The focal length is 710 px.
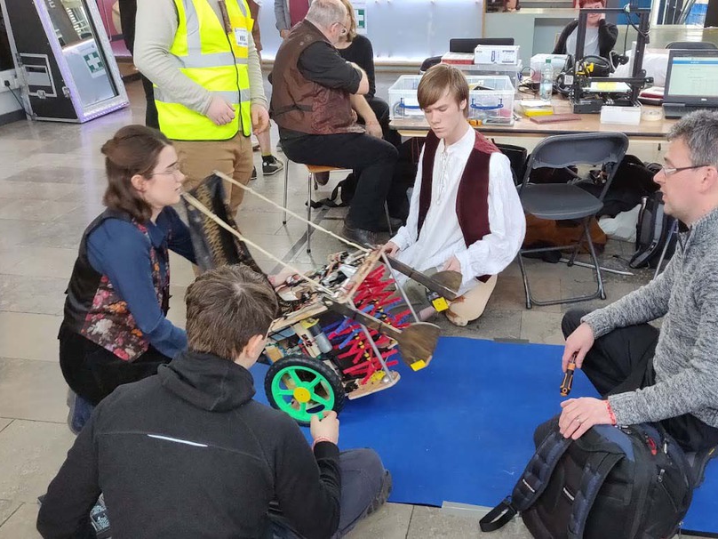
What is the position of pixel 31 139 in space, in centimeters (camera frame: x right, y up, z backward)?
(-300, 119, -650)

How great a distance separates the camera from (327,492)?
5.31 feet

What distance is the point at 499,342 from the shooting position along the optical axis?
305 centimetres

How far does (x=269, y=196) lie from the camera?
487 cm

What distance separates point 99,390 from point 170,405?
99 centimetres

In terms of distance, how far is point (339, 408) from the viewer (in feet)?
8.01

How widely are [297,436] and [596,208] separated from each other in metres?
2.35

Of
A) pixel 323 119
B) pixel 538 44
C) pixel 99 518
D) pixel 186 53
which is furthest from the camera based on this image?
pixel 538 44

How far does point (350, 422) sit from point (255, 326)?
1.19 m

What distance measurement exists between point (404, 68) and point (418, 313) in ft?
22.1

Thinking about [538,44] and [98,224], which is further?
[538,44]

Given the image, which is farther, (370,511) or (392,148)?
(392,148)

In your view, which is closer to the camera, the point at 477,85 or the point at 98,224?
the point at 98,224

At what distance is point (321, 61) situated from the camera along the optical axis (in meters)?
3.62

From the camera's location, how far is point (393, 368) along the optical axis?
113 inches

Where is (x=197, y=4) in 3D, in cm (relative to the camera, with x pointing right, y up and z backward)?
(-67, 111, -296)

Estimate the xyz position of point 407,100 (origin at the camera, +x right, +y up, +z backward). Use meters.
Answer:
(0.26, 0.90, -3.75)

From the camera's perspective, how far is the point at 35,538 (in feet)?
6.85

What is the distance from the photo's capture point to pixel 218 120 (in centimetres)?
309

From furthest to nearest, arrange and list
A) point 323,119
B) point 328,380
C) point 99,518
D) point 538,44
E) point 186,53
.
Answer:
1. point 538,44
2. point 323,119
3. point 186,53
4. point 328,380
5. point 99,518

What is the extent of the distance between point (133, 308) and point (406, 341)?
841 millimetres

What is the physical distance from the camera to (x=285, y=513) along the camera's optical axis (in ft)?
4.92

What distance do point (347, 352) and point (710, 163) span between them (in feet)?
4.28
